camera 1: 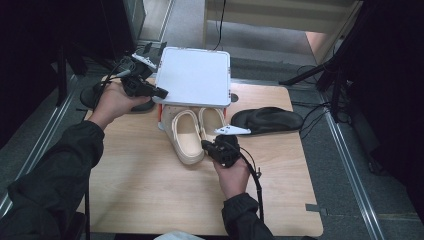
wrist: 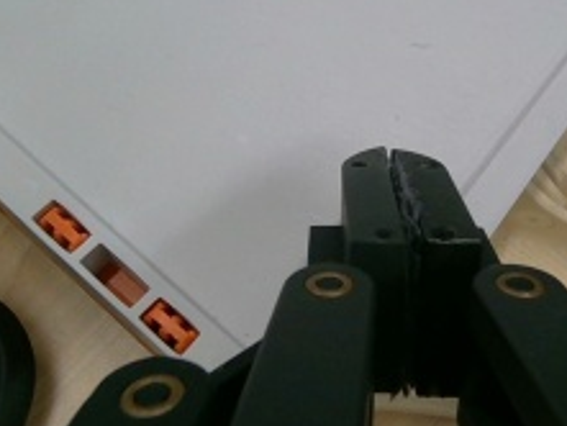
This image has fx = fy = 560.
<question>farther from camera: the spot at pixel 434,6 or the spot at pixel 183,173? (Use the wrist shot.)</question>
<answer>spot at pixel 434,6</answer>
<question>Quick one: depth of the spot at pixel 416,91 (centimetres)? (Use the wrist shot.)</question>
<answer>12.2</answer>
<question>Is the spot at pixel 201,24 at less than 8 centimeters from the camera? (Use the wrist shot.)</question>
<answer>no</answer>
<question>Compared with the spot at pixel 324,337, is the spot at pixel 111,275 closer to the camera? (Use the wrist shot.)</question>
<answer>no</answer>
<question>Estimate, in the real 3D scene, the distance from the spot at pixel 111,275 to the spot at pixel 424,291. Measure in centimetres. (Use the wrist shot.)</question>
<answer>5.7</answer>
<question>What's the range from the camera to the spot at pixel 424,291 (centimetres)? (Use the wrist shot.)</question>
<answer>7.7</answer>
